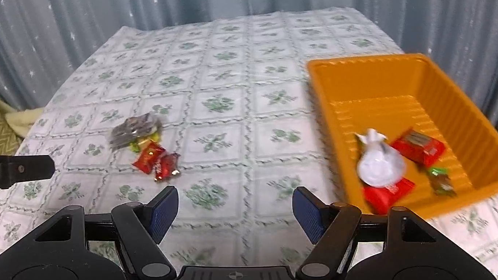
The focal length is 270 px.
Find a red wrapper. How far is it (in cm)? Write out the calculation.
Location: (148, 158)
Edge pixels: (140, 170), (158, 144)
Apparent size = √((158 − 140)² + (170 − 144)²) = 32 px
Physical size ≈ 4.3 cm
Depth = focal length × physical size ÷ apparent size = 270 × 4.3 ÷ 32 = 36.3 cm
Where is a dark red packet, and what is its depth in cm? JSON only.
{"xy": [417, 146], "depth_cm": 26.6}
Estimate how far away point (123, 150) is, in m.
0.39
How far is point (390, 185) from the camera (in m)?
0.24
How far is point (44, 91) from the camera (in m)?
1.04
